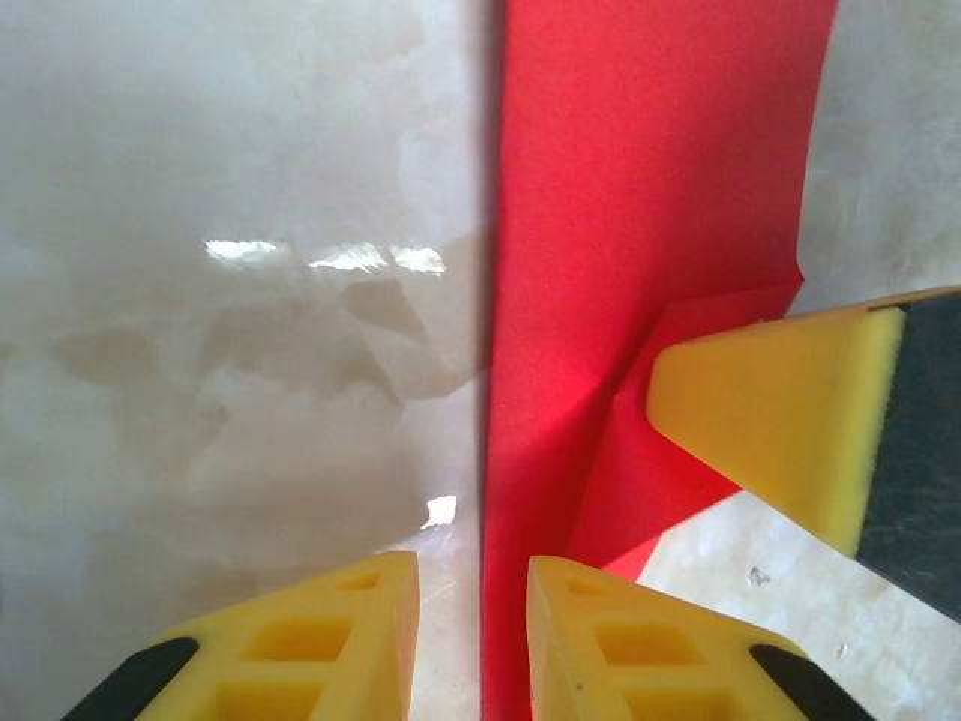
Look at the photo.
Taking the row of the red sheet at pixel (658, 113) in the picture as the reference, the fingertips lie below it.
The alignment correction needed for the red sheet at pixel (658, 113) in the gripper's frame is 3.4 centimetres to the right and 6.6 centimetres up.
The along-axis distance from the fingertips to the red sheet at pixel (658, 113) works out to 5.1 centimetres.
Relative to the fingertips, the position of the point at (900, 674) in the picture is lower.
